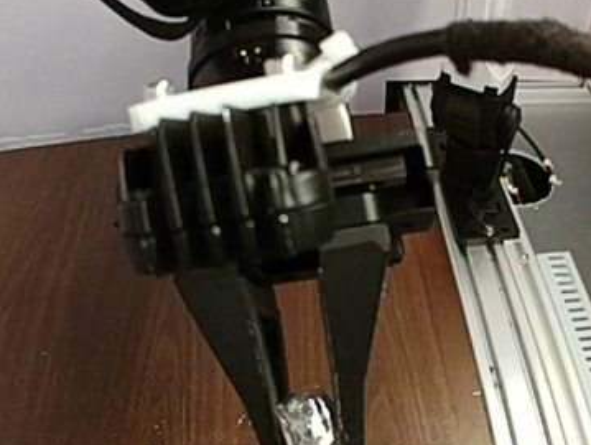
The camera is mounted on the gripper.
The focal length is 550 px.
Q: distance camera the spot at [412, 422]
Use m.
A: 0.425 metres
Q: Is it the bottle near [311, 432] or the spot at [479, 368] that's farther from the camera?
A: the spot at [479, 368]
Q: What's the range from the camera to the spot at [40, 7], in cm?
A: 66.8 centimetres
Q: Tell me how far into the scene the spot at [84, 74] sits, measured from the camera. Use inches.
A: 29.1 inches
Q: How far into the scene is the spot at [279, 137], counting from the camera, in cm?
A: 8.8 centimetres
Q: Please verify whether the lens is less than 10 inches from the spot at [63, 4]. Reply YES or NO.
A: NO
